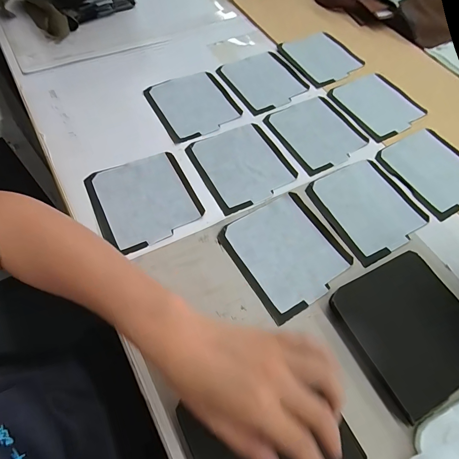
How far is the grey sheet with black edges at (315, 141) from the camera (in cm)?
50.0
